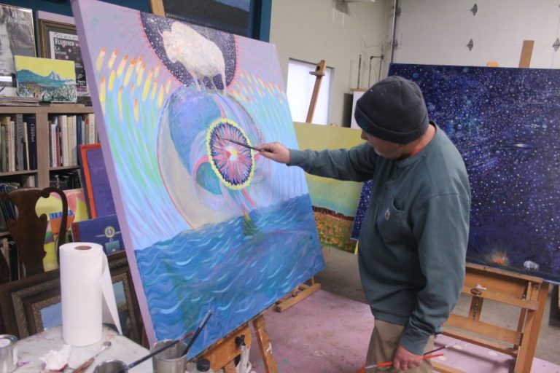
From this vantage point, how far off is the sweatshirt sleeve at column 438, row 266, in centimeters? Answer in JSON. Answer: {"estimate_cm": 163.0}
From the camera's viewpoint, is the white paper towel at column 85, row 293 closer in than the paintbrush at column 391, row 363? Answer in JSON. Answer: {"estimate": true}
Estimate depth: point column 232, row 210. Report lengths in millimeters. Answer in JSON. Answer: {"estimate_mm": 1921}
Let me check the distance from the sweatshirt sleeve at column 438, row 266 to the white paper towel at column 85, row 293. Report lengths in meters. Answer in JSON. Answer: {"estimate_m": 1.049}
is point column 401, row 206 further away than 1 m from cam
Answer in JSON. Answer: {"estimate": true}
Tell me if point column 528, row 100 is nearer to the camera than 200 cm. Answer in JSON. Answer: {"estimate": false}
